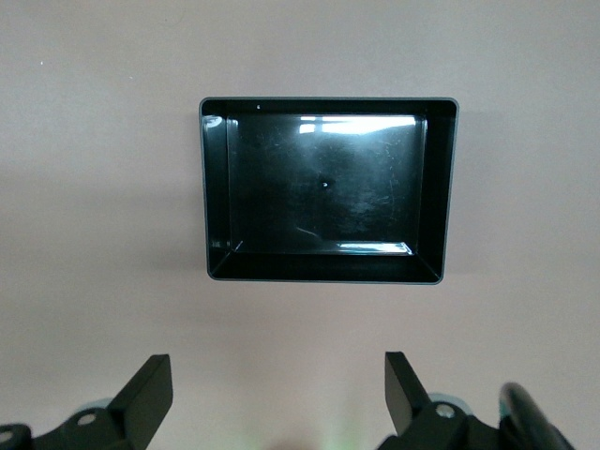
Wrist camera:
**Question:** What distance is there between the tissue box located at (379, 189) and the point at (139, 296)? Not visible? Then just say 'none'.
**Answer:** none

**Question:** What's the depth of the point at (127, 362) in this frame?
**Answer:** ~653 millimeters

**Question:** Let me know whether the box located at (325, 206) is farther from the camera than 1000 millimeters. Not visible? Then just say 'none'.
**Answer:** nope

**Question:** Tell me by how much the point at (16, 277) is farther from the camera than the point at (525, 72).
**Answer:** ~109 millimeters

